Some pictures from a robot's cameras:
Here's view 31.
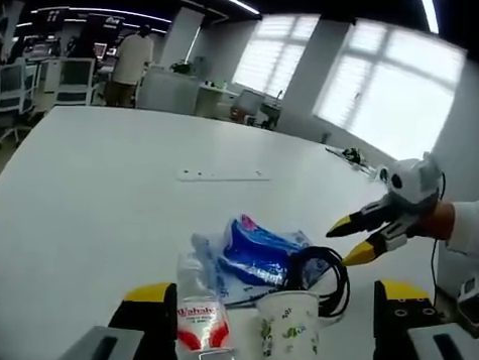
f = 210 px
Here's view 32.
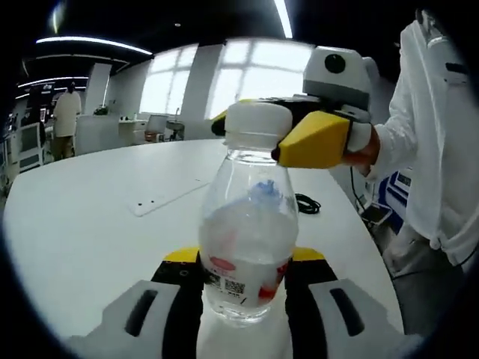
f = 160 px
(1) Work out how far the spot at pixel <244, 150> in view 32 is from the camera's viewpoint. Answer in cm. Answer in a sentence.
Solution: It's roughly 7.1 cm from the lens.
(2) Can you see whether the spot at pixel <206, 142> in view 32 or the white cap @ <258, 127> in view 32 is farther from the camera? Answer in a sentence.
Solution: The farther one is the spot at pixel <206, 142> in view 32.
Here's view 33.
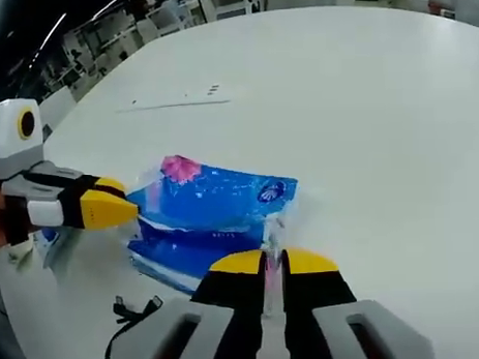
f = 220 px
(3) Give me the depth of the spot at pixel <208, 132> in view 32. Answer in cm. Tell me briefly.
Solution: Estimated at 284.1 cm.
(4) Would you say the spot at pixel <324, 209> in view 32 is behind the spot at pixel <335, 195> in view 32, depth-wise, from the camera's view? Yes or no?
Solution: No.
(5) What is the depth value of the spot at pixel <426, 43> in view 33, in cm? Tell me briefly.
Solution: Estimated at 25.7 cm.
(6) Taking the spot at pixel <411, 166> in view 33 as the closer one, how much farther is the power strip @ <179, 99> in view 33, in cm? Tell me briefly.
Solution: About 18.9 cm further away.
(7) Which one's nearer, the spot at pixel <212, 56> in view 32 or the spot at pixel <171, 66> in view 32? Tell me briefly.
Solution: The spot at pixel <212, 56> in view 32, I think.
